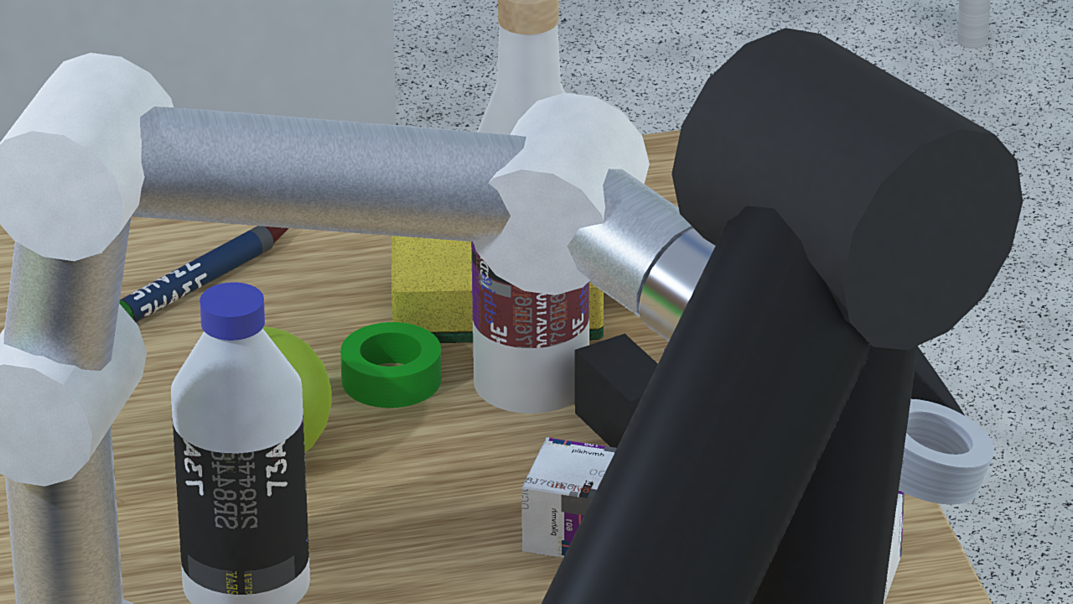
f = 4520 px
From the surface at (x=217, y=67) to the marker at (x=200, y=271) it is 3.5 feet.
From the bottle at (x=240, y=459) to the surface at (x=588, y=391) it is 0.8 feet.
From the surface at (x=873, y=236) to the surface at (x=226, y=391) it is 1.9 feet.
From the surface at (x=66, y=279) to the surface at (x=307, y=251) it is 1.6 feet.
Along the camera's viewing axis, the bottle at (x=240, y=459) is 7.0 feet out.
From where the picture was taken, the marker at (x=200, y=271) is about 7.9 feet away.
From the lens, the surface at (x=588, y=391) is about 7.5 feet away.
